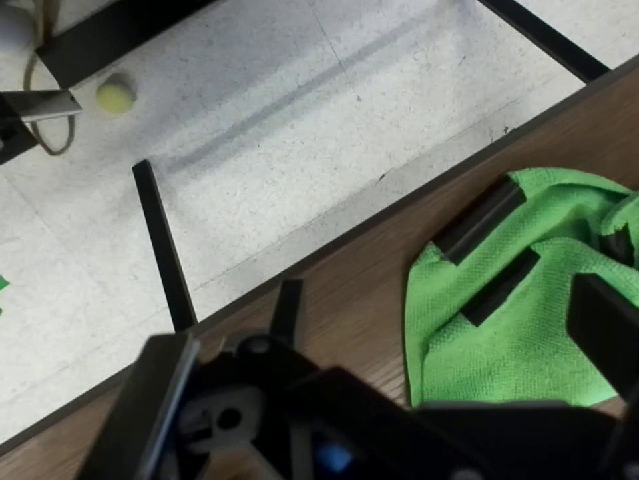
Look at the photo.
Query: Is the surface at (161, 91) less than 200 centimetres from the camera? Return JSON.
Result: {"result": true}
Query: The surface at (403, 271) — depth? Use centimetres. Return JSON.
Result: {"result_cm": 25.4}
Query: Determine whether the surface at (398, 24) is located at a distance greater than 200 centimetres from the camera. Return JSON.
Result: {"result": false}
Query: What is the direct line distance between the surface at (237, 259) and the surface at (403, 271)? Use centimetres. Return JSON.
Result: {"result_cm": 82.3}
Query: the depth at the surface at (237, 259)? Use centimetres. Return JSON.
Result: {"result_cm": 104.8}
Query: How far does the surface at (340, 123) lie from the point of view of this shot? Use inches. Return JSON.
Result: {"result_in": 38.1}
